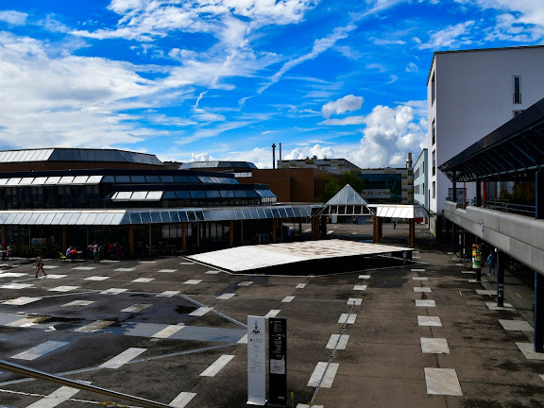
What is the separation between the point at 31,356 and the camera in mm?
17694

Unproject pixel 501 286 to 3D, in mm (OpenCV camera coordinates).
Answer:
(11956, 4316, 24091)

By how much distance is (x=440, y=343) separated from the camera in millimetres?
18410

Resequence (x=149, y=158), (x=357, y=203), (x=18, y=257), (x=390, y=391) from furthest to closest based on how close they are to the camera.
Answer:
(x=149, y=158) → (x=357, y=203) → (x=18, y=257) → (x=390, y=391)

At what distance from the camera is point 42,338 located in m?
19.8

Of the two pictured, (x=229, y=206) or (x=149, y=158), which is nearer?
(x=229, y=206)

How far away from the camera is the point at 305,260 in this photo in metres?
33.0

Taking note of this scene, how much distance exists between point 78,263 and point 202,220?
1239 cm

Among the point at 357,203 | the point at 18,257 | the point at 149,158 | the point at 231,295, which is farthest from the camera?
the point at 149,158

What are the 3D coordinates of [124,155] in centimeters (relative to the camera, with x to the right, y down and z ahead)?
(-2243, -738, 7028)

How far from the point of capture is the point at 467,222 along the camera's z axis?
3506cm

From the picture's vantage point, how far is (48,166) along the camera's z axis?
63220 mm

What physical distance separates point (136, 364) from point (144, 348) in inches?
69.9

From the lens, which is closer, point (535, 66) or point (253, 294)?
point (253, 294)

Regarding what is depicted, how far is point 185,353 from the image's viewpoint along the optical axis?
17685 millimetres

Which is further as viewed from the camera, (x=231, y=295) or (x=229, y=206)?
(x=229, y=206)

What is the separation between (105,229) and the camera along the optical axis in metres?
49.1

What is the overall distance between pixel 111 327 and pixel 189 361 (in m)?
6.25

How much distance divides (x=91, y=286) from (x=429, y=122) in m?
57.5

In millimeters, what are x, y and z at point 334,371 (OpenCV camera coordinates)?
(2134, 5697, 15702)

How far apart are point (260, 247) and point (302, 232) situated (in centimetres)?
2937

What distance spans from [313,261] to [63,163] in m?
43.0

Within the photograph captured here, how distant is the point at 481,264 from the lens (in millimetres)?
33188
